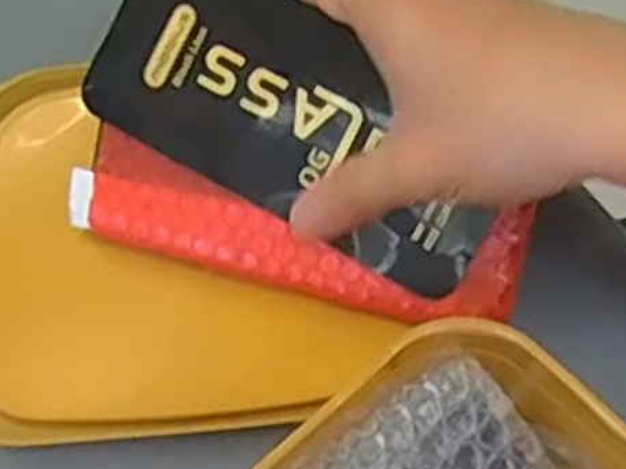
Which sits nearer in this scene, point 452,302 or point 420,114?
point 420,114

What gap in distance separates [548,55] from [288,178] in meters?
0.12

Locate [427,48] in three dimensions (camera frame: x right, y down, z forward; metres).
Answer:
(0.036, -0.059, 0.323)

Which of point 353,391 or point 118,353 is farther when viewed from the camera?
point 118,353

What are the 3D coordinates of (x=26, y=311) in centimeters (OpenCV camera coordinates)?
(-11.2, 3.0, 40.5)

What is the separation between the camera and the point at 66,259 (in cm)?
41.3

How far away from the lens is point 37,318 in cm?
40.3

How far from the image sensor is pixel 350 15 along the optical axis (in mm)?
353

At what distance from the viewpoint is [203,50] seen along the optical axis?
38.3 centimetres

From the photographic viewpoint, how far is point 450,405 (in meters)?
0.32

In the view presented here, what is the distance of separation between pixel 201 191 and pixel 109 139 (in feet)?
0.14

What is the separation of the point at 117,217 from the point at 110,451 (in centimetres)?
8.9

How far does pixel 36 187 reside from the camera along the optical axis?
42.6 cm

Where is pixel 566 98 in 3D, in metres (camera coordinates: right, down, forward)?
(0.074, -0.040, 0.298)

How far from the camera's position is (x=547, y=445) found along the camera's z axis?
32.4 centimetres

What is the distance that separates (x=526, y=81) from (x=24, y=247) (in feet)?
0.72

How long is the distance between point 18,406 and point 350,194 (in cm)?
15.0

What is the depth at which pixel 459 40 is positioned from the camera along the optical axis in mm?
318

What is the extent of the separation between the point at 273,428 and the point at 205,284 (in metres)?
0.07

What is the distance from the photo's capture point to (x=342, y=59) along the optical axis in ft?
1.21

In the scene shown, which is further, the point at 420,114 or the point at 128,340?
the point at 128,340
